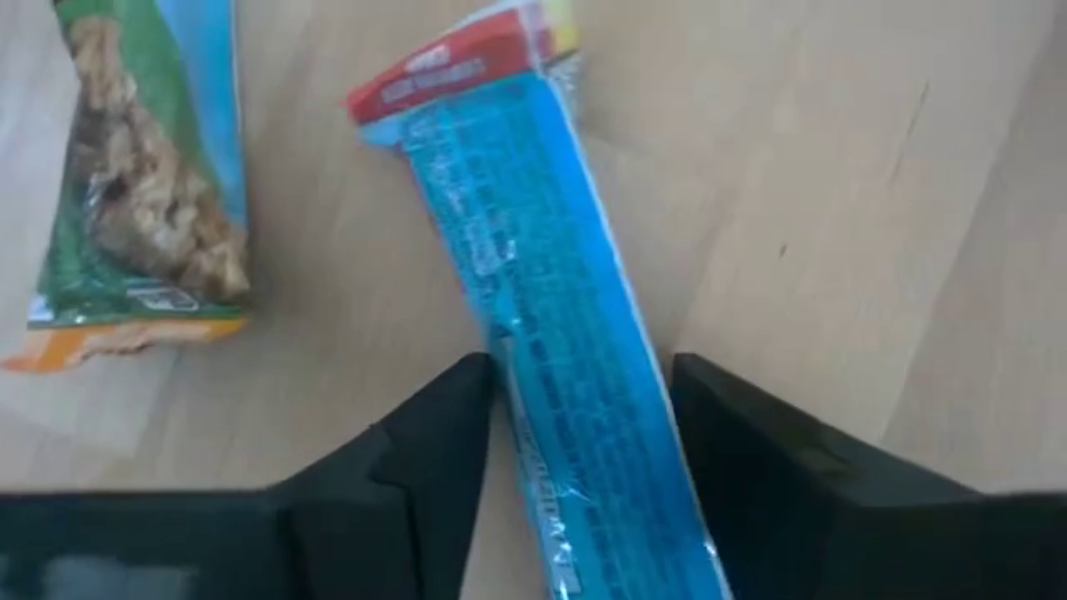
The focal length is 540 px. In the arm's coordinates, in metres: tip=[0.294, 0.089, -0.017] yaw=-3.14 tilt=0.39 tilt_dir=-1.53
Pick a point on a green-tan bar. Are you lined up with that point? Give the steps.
Green-tan bar: at (142, 200)
Where the gripper would land: (585, 392)
Offset right in the picture ≈ -0.073 m
Offset up in the picture ≈ 0.033 m
Picture right, in the arm's axes = (cos(yaw), sin(yaw)) = (cos(-3.14), sin(-3.14)) = (-1.000, -0.002)
Picture up, in the arm's axes = (-sin(yaw), cos(yaw)) = (0.002, -1.000)
Move = offset right × picture right + offset up × picture up = -0.073 × (-1.000, -0.002) + 0.033 × (0.002, -1.000) = (0.073, -0.033) m
Target = tip + move = (0.294, 0.089) + (0.073, -0.033) = (0.367, 0.056) m
Length of the move = √(0.073² + (-0.033)²) = 0.080 m
Lined up (within 0.02 m)? 0.080 ≥ 0.02, so no
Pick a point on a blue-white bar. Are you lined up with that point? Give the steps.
Blue-white bar: at (534, 252)
Where the gripper would land: (585, 392)
Offset right in the picture ≈ -0.010 m
Offset up in the picture ≈ 0.024 m
Picture right, in the arm's axes = (cos(yaw), sin(yaw)) = (cos(-3.14), sin(-3.14)) = (-1.000, -0.002)
Picture up, in the arm's axes = (-sin(yaw), cos(yaw)) = (0.002, -1.000)
Move = offset right × picture right + offset up × picture up = -0.010 × (-1.000, -0.002) + 0.024 × (0.002, -1.000) = (0.010, -0.024) m
Target = tip + move = (0.294, 0.089) + (0.010, -0.024) = (0.304, 0.065) m
Length of the move = √(0.010² + (-0.024)²) = 0.026 m
Lined up (within 0.02 m)? 0.026 ≥ 0.02, so no
